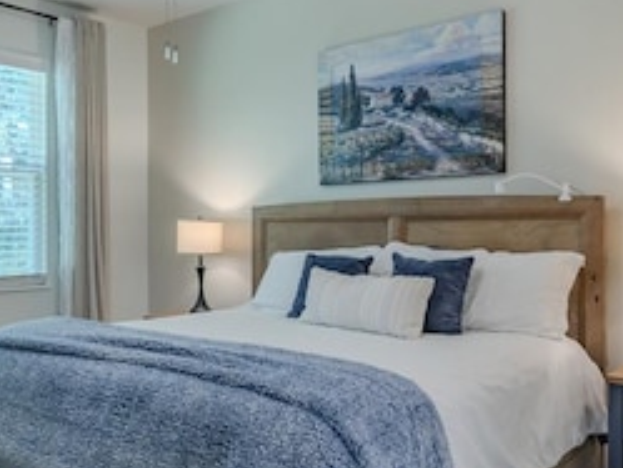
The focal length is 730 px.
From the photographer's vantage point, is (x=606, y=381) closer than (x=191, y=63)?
Yes

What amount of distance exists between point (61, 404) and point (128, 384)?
296 millimetres

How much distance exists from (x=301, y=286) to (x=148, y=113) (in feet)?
7.47

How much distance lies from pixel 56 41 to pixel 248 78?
1.32 metres

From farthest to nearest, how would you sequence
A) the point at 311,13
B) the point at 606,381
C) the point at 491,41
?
the point at 311,13 → the point at 491,41 → the point at 606,381

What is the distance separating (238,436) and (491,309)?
1.74 meters

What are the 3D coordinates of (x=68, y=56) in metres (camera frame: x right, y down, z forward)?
(-1.63, -1.19, 4.66)

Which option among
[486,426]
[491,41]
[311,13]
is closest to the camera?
[486,426]

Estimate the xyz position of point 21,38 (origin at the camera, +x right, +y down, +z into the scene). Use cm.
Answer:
(-190, -128, 450)

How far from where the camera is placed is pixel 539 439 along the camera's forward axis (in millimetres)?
2725

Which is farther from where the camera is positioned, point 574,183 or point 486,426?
point 574,183

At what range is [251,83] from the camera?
481 cm

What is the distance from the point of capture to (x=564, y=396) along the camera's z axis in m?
2.98

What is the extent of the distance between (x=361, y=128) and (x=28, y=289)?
2372mm

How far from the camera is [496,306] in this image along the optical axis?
3341 mm

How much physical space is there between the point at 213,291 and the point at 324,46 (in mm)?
1830

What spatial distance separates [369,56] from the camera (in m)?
4.19

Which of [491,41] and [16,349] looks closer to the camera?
[16,349]

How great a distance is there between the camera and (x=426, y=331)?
10.7ft

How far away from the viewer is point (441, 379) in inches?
95.2

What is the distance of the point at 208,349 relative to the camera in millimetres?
2443

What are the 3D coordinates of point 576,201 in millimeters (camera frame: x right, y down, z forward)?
(1184, -158, 3516)

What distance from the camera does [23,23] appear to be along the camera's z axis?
4522mm
